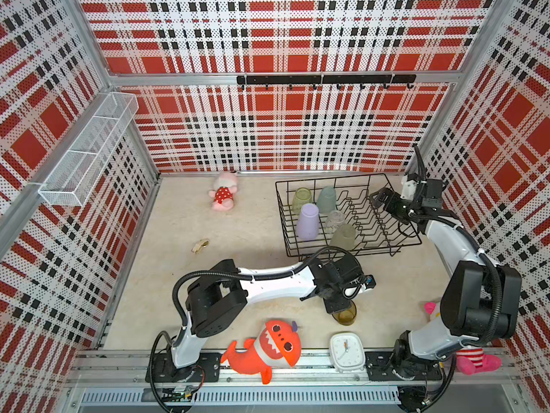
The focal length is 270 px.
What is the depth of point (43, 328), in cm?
66.5
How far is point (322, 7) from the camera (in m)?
0.769
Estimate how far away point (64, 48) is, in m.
0.746
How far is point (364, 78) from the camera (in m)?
0.895
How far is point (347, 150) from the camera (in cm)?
120.7
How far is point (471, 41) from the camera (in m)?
0.845
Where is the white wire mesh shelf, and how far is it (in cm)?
(87, 158), 75.5 cm
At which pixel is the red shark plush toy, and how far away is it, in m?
(280, 342), 0.711 m
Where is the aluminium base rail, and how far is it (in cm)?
(98, 380), 73.0 cm
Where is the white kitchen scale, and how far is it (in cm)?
(348, 349), 75.3 cm
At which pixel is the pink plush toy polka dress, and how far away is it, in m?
(224, 184), 1.107 m
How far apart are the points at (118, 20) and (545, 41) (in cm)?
113.8
